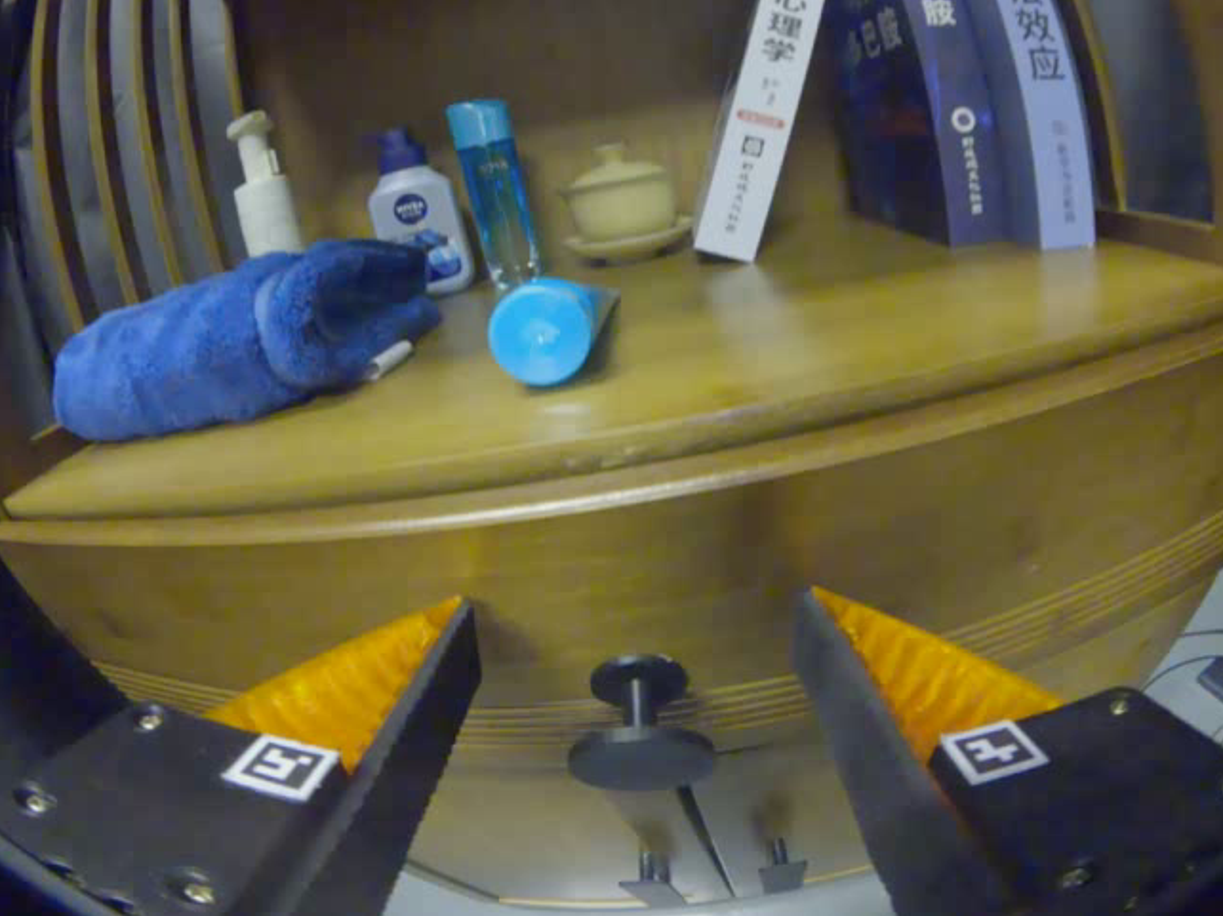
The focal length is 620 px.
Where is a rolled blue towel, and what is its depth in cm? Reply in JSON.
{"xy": [239, 339], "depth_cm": 19.5}
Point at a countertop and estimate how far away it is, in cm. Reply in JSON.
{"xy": [852, 351], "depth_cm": 17.6}
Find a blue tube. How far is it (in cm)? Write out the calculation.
Location: (553, 330)
Edge pixels: (491, 319), (599, 348)
Apparent span = √((599 − 491)² + (348 − 319)²) = 112 px
Real span ≈ 3.3 cm
Depth = focal length × real span / apparent span = 620 × 3.3 / 112 = 18.3 cm
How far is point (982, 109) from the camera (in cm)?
24.2
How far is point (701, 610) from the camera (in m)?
0.15
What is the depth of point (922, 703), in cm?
8.8
